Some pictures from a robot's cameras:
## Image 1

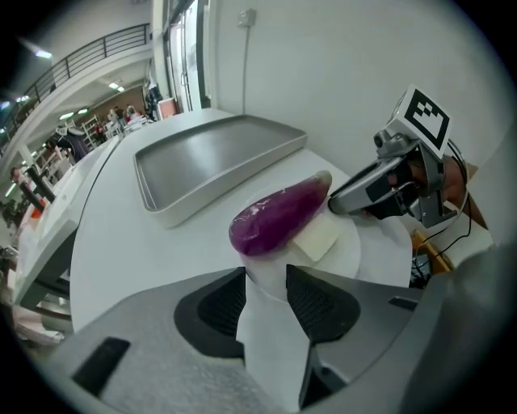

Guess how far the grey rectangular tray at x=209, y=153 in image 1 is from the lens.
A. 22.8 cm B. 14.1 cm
A.
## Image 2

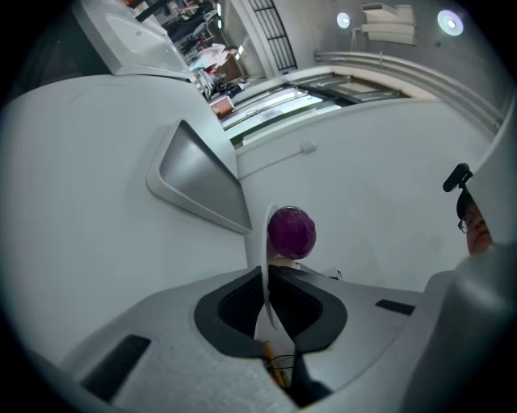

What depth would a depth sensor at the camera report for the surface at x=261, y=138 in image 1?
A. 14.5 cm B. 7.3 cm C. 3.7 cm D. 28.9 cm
D.
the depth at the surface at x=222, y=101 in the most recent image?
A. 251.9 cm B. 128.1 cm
A.
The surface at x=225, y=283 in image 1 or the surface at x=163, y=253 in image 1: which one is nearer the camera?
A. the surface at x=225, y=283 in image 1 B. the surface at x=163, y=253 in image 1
A.
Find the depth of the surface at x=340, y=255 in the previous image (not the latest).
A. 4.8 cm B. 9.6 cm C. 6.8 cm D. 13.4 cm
D.
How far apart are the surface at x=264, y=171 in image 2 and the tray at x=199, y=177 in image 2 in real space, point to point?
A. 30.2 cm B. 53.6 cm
B.
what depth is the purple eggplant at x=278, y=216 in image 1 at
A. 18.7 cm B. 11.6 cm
B.
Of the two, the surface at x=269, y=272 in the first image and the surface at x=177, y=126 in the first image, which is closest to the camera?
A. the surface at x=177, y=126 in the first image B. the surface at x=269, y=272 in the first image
B.
